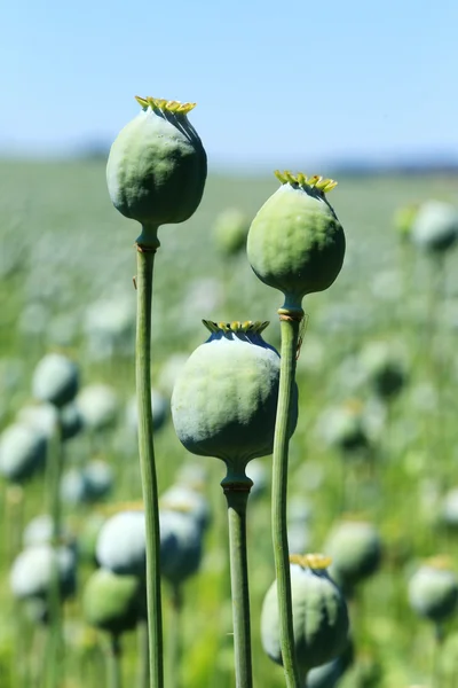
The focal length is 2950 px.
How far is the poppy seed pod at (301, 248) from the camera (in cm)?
102.3
